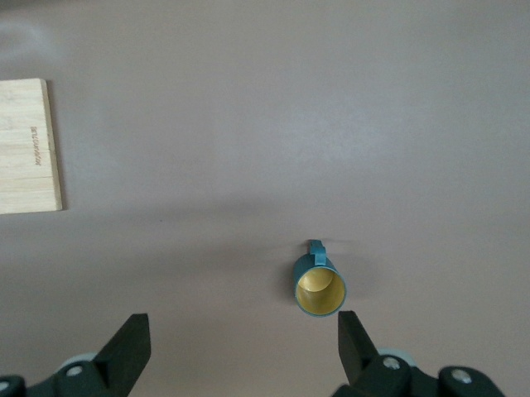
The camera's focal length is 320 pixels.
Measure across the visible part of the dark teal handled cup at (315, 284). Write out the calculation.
Physical span ≈ 10.6 cm
Endpoints: (300, 258), (332, 313)
Apparent span = √((332 − 300)² + (313 − 258)²) = 64 px
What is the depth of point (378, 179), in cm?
56.9
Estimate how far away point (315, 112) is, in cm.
56.1
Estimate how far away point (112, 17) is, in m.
0.557
